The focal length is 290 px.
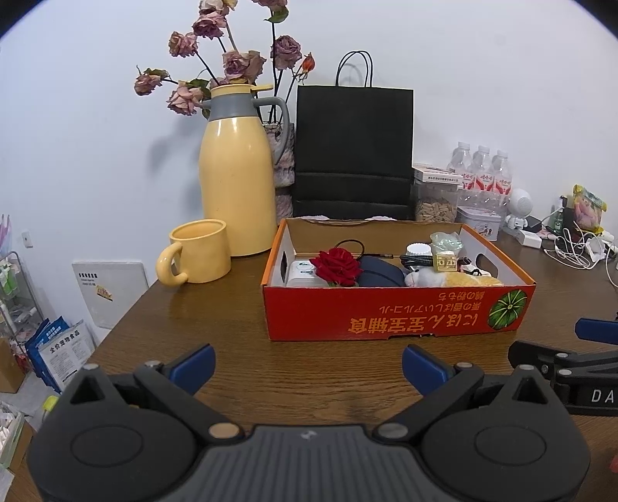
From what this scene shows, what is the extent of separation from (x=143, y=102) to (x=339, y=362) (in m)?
0.862

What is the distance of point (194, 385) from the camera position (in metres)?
0.113

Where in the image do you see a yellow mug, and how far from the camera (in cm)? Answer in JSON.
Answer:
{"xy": [197, 253], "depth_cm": 40.6}

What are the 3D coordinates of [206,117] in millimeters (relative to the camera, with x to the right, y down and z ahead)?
(-215, -337, 500)

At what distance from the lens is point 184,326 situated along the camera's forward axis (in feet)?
1.105

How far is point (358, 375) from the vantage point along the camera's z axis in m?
0.267

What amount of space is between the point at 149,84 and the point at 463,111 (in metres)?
0.762

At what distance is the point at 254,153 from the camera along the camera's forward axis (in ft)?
1.469

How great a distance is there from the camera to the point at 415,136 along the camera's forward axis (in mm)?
628

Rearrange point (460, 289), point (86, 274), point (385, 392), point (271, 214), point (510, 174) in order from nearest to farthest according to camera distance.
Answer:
point (385, 392) < point (460, 289) < point (271, 214) < point (510, 174) < point (86, 274)

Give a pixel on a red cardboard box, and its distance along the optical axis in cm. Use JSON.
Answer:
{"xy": [386, 315], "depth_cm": 28.9}

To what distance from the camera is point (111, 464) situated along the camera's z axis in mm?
39

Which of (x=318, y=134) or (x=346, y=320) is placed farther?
(x=318, y=134)

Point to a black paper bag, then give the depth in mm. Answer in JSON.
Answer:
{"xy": [353, 150], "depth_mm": 566}

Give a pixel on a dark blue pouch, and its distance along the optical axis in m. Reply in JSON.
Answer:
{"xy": [381, 270], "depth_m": 0.367}

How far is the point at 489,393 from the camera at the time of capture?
7.8 centimetres

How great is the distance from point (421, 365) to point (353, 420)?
0.445 ft

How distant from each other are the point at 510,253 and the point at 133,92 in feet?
3.642

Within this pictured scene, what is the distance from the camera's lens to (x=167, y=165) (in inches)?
27.93

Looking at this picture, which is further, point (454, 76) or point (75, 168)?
point (75, 168)

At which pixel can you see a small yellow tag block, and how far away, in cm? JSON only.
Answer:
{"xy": [445, 263], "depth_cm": 33.6}

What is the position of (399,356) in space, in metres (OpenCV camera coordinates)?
(0.094, 0.082, 0.286)

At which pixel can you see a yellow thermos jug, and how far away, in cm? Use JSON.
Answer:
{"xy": [236, 182], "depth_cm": 45.3}
